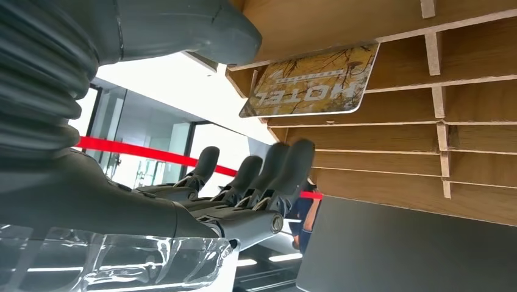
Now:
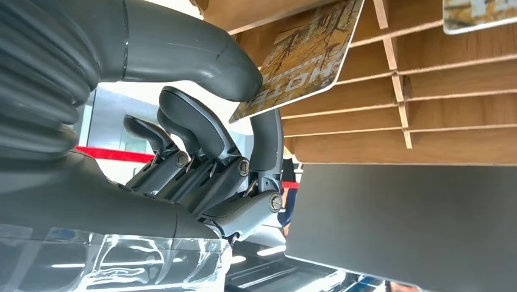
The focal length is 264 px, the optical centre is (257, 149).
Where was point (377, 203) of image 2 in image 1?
[402, 247]
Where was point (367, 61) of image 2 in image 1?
[410, 105]
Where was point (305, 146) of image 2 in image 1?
[328, 177]
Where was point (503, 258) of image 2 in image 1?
out of view
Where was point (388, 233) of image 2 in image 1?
[412, 283]
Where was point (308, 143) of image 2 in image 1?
[332, 175]
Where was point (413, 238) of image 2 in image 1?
out of view
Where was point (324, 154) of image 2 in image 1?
[348, 190]
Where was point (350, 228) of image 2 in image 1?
[370, 270]
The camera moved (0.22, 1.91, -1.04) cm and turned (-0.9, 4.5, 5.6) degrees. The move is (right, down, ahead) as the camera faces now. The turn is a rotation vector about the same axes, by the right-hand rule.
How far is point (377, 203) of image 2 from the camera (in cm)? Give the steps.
Same point in image 1: (402, 247)
Lens distortion: small
Corrected for the turn = (402, 247) rotated by (0.9, -4.5, -5.6) degrees = (384, 226)
Shift in y = 226 - 203 = 23 px
Pixels from centre = 226 - 149 = 77 px
Depth = (focal length · move down - pixels from centre · move ahead) / shift = (264 · 1.91 - 77 · (-1.04)) / 23 = (504.24 - (-80.08)) / 23 = 584.32 / 23 = 25.4 cm
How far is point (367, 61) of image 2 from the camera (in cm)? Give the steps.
Same point in image 1: (410, 105)
Lens distortion: small
Corrected for the turn = (410, 105) rotated by (0.9, -4.5, -5.6) degrees = (379, 89)
Shift in y = 89 - 61 = 28 px
Pixels from centre = 89 - 149 = -60 px
Depth = (focal length · move down - pixels from centre · move ahead) / shift = (264 · 1.91 - (-60) · (-1.04)) / 28 = (504.24 - 62.4) / 28 = 441.84 / 28 = 15.8 cm
